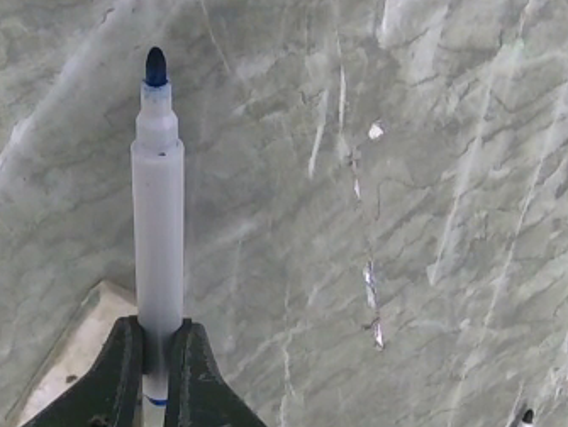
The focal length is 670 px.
[request] How much distance separates the camera from pixel column 406, row 44? Report lengths in millimeters.
[reply] 193 mm
[request] which of pixel column 267, row 131 and pixel column 565, row 200 does the camera see from farther away
[reply] pixel column 565, row 200
[request] Looking at this photo, what's the depth of pixel column 380, row 414? Report lengths in millimeters.
[reply] 241 mm
[request] Tell me how far into the scene pixel column 39, row 285 sits, measured from the camera. Report lengths in millimeters.
[reply] 172 mm
[request] Tell me how far into the scene pixel column 478, row 114 sits, measured from the camera. Report lengths in millimeters.
[reply] 212 mm
[request] Looking at this photo, what's the depth of pixel column 507, row 412? Report lengths in millimeters.
[reply] 269 mm
